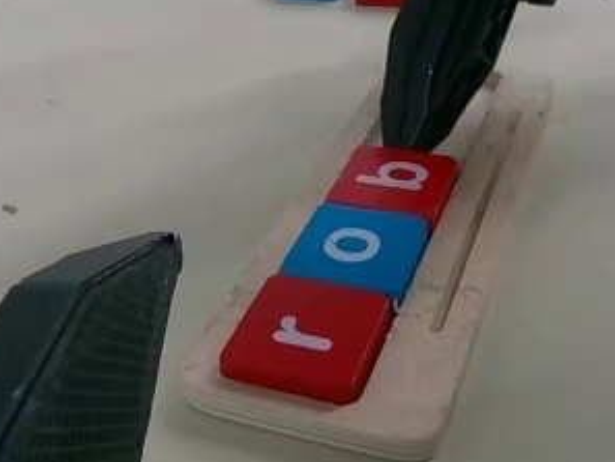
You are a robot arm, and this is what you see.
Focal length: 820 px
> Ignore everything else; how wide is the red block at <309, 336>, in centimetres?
3.3 centimetres.
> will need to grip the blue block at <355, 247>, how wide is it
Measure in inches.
1.3 inches.
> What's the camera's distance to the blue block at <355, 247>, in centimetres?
21.2 centimetres.
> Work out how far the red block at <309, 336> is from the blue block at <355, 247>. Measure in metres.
0.033 metres.
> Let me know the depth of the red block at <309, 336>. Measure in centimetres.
18.7 centimetres.
